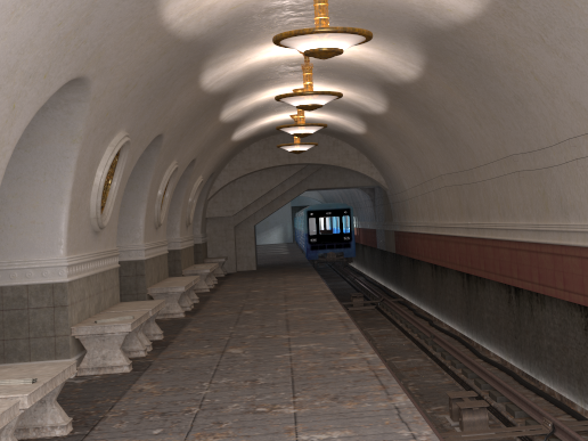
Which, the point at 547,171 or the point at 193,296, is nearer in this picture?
the point at 547,171

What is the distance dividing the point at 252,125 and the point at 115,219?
35.9 ft

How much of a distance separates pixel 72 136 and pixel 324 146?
19.3 meters

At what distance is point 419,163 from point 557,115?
421 inches

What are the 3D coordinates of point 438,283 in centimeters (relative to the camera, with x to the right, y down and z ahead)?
(327, 142, 2288)

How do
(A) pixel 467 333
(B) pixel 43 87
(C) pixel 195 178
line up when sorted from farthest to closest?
(C) pixel 195 178 → (A) pixel 467 333 → (B) pixel 43 87

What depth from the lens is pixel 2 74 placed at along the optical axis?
7121mm

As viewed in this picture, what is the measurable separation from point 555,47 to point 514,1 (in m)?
0.63

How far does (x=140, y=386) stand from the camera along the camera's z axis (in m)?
9.74

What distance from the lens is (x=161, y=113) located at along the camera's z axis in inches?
551

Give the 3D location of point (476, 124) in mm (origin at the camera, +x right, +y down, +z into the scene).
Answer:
(2686, -1403, 14643)

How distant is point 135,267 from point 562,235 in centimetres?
746

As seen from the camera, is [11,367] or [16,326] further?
[16,326]

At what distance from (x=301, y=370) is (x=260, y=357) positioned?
1.30 m

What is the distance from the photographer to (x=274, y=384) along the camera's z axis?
30.4 ft

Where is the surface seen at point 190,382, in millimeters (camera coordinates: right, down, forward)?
(-955, 1512, 9783)

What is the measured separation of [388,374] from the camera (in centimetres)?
936

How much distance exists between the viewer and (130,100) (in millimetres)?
11651

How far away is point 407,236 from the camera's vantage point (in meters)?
27.2

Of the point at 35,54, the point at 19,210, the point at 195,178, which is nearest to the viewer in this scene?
the point at 35,54

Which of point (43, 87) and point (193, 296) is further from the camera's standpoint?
point (193, 296)

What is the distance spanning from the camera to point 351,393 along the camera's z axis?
8492 mm

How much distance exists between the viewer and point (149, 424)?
785 centimetres
